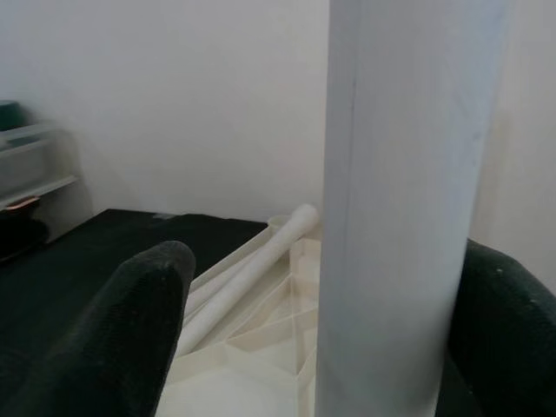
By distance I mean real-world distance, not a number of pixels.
how far point x=370, y=38 from point x=336, y=116
Tell me briefly.
Straight line: 0.6 inches.
I need to know if point x=249, y=281 is closer than 50 inches to the camera. Write 1 for yes and 0 for no.
1
In this image, which is closer: point x=505, y=324 or point x=256, y=373? Tell me briefly.
Point x=505, y=324 is closer to the camera.
Tell me how far into the scene point x=336, y=116 sits, measured from the camera. Tell me briefly.
The camera is 2.7 inches from point x=336, y=116.
Which is the closer of the two, point x=335, y=208 or point x=236, y=286? Tell me briefly.
Pretty sure it's point x=335, y=208.
